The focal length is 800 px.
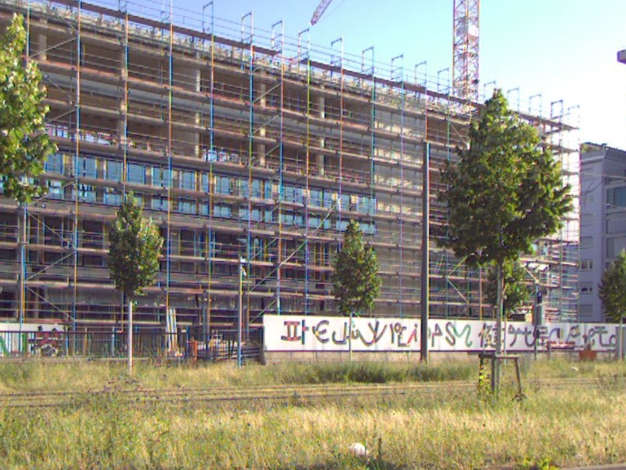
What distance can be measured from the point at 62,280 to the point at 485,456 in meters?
40.0

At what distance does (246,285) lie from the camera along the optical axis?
53.1m

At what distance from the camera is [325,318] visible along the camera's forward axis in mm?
50504

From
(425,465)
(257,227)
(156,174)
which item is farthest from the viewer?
(257,227)

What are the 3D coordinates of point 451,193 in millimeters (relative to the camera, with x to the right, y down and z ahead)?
(2490, -692, 15397)

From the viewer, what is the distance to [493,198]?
50.3 ft

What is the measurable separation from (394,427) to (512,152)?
6.57m

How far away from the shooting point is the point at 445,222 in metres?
14.8

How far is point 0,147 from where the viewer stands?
354 inches

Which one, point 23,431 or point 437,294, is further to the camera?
point 437,294

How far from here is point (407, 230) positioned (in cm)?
6594

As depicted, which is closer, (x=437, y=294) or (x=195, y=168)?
(x=195, y=168)

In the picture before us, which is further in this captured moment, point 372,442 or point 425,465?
point 372,442

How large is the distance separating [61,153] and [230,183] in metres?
12.2

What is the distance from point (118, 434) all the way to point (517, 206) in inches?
366

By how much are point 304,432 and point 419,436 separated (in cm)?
166

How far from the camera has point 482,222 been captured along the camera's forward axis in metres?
14.9

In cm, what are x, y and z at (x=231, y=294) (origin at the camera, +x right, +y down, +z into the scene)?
(-558, 391, 5420)

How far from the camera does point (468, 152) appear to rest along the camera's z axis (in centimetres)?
1565

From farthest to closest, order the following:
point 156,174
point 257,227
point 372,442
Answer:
point 257,227, point 156,174, point 372,442

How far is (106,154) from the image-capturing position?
164ft

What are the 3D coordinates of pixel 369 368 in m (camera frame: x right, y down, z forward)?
(1.88, 4.37, 27.52)

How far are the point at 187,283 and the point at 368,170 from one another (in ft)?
64.8
